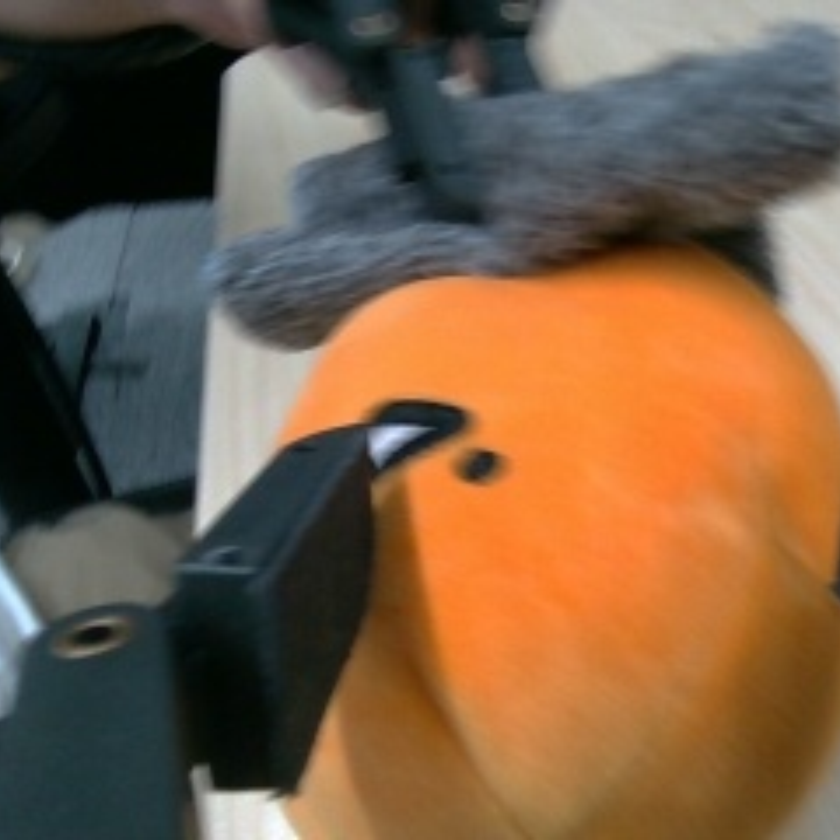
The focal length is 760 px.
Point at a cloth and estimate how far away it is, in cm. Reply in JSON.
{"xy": [582, 159], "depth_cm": 13.8}
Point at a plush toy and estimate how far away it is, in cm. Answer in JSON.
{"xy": [582, 351], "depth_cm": 13.2}
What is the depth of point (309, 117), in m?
0.388
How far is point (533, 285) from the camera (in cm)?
14.6
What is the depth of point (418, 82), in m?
0.156
